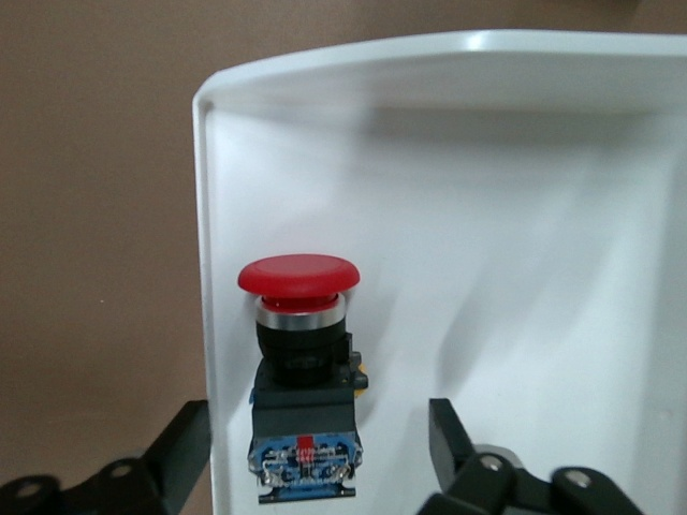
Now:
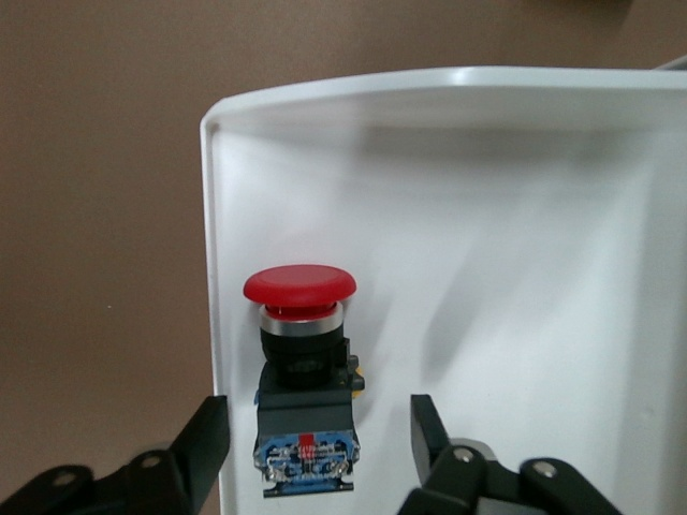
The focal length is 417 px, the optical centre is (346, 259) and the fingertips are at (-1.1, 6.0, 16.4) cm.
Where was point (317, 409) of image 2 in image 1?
[317, 409]
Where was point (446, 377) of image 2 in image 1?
[459, 380]
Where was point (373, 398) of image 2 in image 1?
[376, 398]
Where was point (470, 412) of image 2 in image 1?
[485, 417]
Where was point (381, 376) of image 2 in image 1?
[386, 374]
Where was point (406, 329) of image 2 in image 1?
[411, 324]
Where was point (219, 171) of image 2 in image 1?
[213, 153]
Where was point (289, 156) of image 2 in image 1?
[289, 137]
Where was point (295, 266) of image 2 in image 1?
[294, 255]
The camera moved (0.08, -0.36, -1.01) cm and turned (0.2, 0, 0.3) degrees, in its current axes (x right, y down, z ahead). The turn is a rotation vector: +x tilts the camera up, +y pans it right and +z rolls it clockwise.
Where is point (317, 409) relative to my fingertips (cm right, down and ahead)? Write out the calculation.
In image 1: (317, 409)
Lens distortion: small
With the camera's turn undone = (317, 409) rotated by (-0.2, 0, -0.3) degrees = (318, 411)
Shift in y = 411 - 409 = 2 px, too small to triangulate
Depth by eye ≈ 14.3 cm
Right of the camera = (x - centre x) * depth / focal length = (317 - 346) * 14.3 / 417 = -1.0 cm
Down from the camera = (y - centre y) * depth / focal length = (409 - 259) * 14.3 / 417 = 5.1 cm
From the fingertips = (right, down, depth) - fingertips = (-1.0, 5.1, 14.3) - (-1.1, 6.0, 16.4) = (0.1, -0.9, -2.1) cm
Would the fingertips close on that exact spot? maybe
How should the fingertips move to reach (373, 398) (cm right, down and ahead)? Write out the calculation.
In image 1: (376, 398)
Lens distortion: small
With the camera's turn undone = (376, 398) rotated by (-0.2, 0, -0.3) degrees = (377, 399)
Shift in x = 377 - 373 = 4 px, too small to triangulate
Depth by eye ≈ 18.3 cm
Right of the camera = (x - centre x) * depth / focal length = (373 - 346) * 18.3 / 417 = 1.2 cm
Down from the camera = (y - centre y) * depth / focal length = (398 - 259) * 18.3 / 417 = 6.1 cm
From the fingertips = (right, down, depth) - fingertips = (1.2, 6.1, 18.3) - (-1.1, 6.0, 16.4) = (2.3, 0.1, 1.9) cm
Would the fingertips close on that exact spot? no
